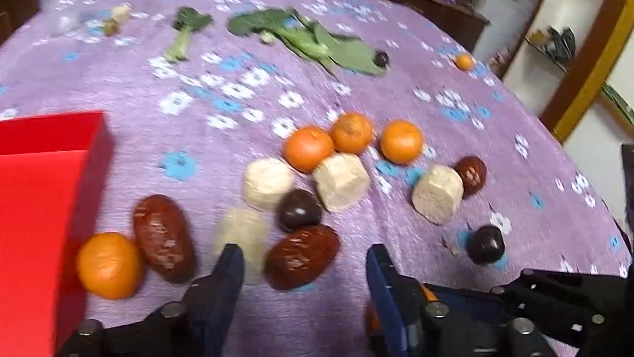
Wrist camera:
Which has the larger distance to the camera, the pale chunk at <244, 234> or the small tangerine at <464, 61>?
small tangerine
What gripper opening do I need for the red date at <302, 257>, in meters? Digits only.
0.026
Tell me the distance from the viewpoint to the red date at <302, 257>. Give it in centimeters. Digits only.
14.1
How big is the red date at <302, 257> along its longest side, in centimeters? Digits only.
4.3
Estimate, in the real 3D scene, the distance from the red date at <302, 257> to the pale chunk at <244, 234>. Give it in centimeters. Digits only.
3.6
